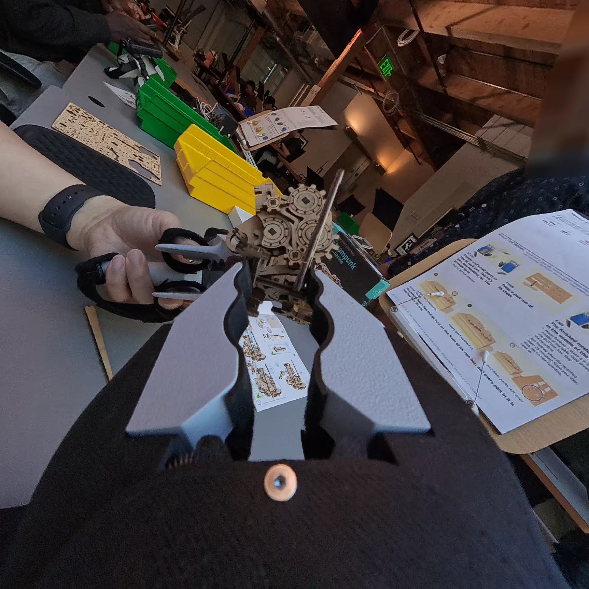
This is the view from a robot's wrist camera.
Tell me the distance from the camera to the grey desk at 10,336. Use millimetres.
202 mm
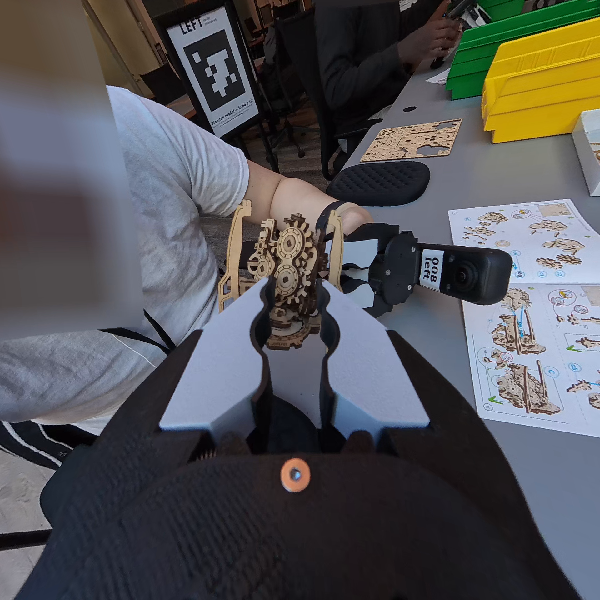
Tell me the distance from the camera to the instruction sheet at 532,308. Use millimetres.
256 mm
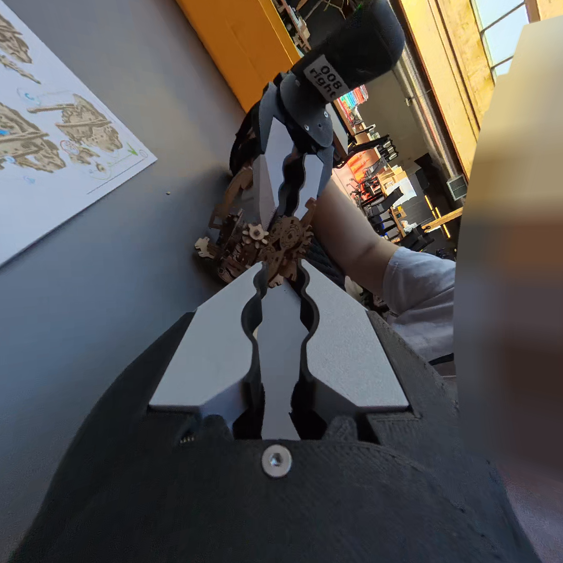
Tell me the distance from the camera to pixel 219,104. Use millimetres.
366 mm
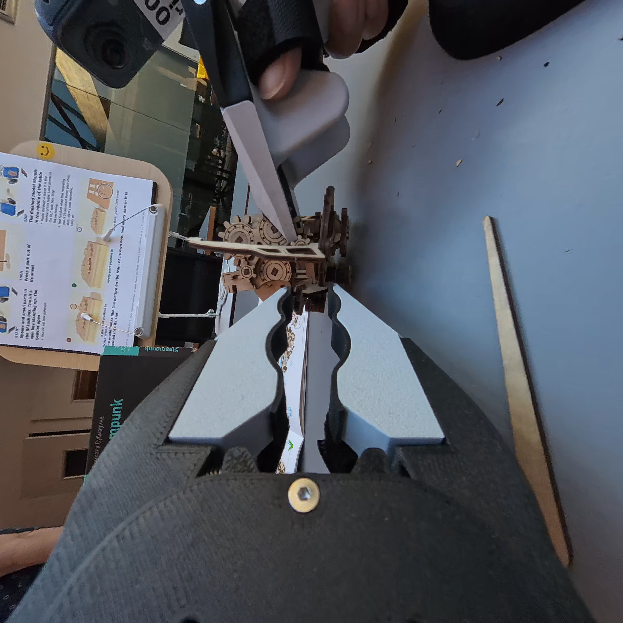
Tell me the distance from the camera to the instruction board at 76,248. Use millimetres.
408 mm
